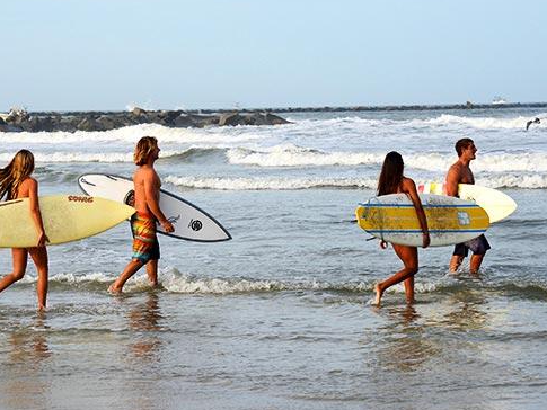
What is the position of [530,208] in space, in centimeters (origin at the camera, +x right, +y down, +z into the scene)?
(385, 6, 3065)

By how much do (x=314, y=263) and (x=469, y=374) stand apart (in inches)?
392

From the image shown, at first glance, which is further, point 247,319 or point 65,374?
point 247,319

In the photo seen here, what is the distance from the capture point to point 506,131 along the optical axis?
251 ft

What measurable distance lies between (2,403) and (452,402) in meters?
2.43

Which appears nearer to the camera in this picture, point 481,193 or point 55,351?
point 55,351

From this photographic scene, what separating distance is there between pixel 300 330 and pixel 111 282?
5.35m

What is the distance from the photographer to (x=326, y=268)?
70.3 ft

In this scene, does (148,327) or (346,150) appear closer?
(148,327)

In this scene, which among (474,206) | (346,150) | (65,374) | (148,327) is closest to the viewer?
(65,374)

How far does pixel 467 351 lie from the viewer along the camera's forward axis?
44.1 feet

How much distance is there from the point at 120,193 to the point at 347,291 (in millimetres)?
3556

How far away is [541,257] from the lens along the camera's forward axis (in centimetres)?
2221

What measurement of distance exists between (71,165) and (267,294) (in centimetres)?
4169

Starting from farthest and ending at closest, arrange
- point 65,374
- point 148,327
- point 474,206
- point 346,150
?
point 346,150 > point 474,206 > point 148,327 > point 65,374

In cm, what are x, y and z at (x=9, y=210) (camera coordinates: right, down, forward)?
(-222, 4, 1713)

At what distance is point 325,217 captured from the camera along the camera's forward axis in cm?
2969

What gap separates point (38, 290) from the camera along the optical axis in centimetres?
1719

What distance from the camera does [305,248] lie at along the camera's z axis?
24.1 metres

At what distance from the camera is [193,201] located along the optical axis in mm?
37386

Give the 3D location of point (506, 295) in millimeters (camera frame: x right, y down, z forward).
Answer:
(2046, 796, 17933)

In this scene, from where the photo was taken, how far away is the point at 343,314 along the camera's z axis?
1648 centimetres

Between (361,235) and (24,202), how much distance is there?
30.1 feet
